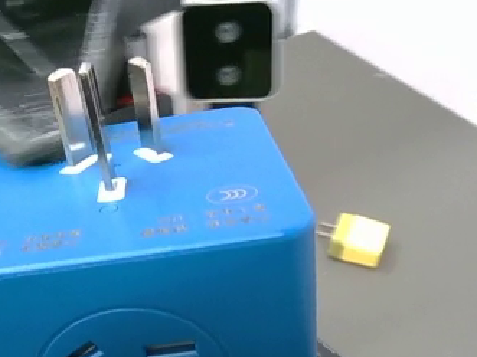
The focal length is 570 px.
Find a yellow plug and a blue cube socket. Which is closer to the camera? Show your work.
Yellow plug: at (356, 236), depth: about 51.6 cm
Blue cube socket: at (126, 339), depth: about 8.3 cm
Compare the depths: 8.3 < 51.6
Answer: blue cube socket
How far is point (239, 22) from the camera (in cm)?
23.0
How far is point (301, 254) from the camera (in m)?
0.078
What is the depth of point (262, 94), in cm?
24.6
